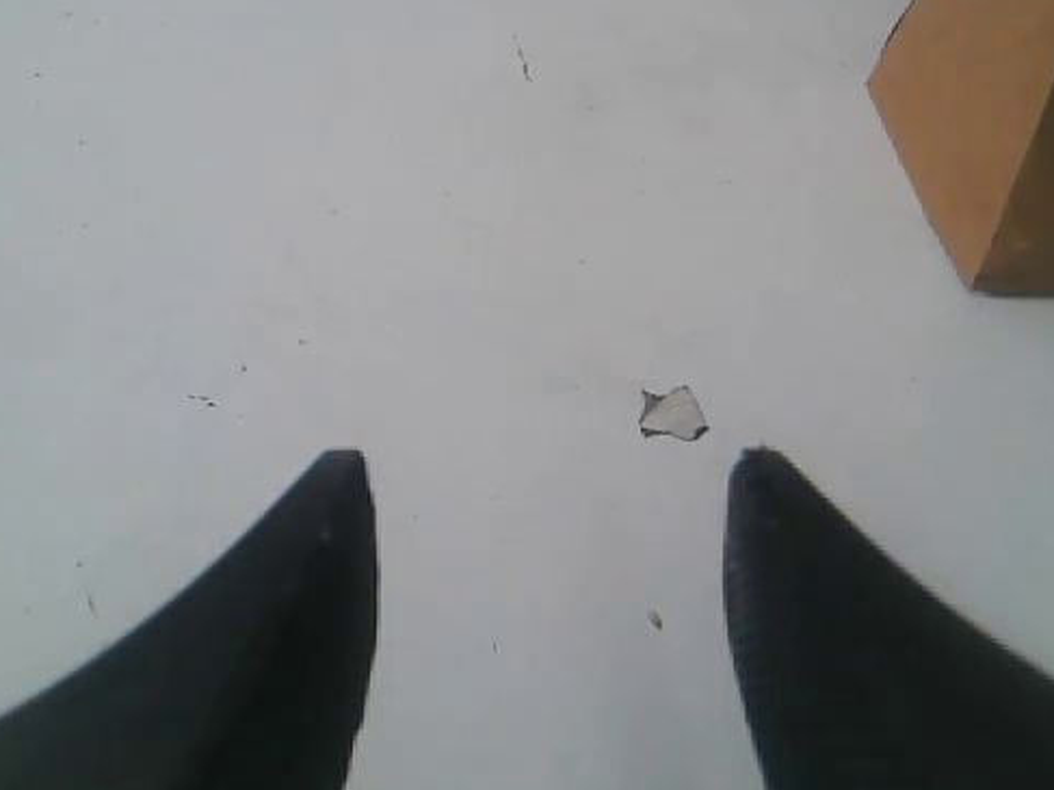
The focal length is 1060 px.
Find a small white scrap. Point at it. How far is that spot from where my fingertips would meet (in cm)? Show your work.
Where the fingertips would meet: pixel (551, 526), depth: about 12.0 cm
Small white scrap: pixel (672, 412), depth: about 34.1 cm
Forward = object depth - fingertip depth = 34.1 - 12.0 = 22.1 cm
Right of the fingertips: about 4.2 cm
Down from the fingertips: about 2.3 cm
Total distance = sqrt(forward^2 + right^2 + down^2) = sqrt(22.1^2 + 4.2^2 + 2.3^2) = 22.6 cm
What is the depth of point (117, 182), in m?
0.43
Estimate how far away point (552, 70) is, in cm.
50.6
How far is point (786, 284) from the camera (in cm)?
39.3
